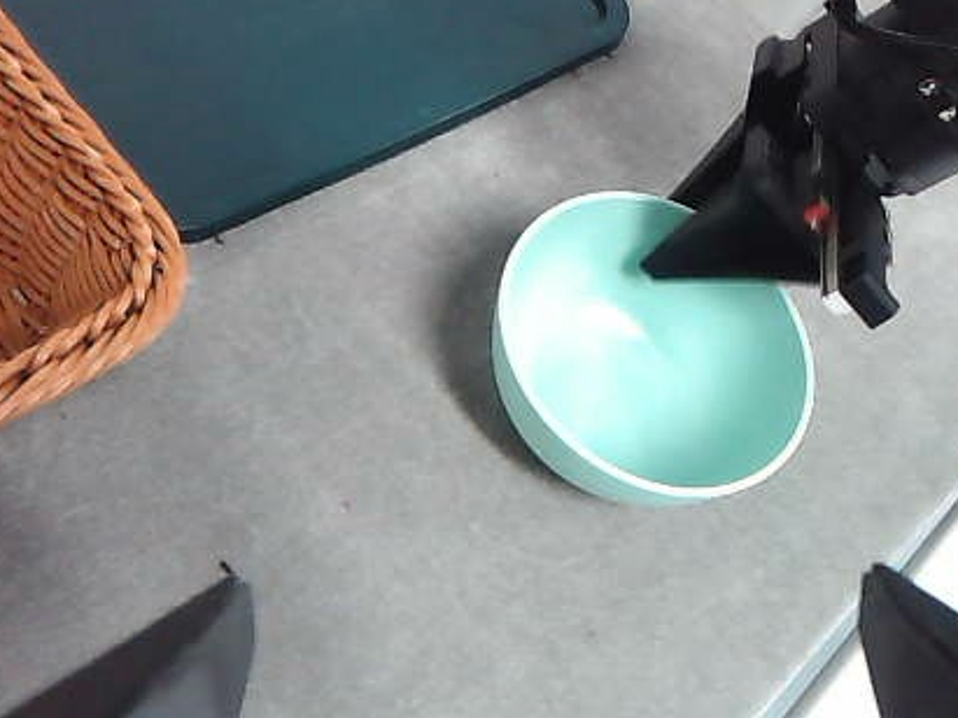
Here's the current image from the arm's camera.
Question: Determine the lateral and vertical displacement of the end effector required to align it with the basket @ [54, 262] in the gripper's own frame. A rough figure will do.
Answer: Left: 0.16 metres, down: 0.02 metres.

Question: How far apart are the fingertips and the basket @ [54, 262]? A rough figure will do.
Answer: Approximately 0.27 metres.

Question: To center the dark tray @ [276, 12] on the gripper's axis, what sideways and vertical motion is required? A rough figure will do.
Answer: Left: 0.12 metres, up: 0.05 metres.

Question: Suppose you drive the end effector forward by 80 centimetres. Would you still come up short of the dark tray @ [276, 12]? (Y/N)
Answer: N.

